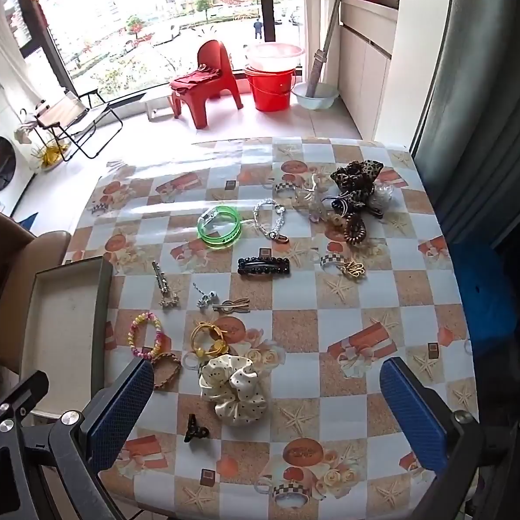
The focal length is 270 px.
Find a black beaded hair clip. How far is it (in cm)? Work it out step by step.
Location: (259, 264)
Edges: (238, 265), (289, 265)
Size in the image = 289 - 238 = 51 px
Physical size ~ 8.1 cm
Distance = focal length * physical size / size in the image = 270 * 8.1 / 51 = 42.9 cm
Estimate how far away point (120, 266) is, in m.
0.451
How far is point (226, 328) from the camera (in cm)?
38.8
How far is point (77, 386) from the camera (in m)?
0.353
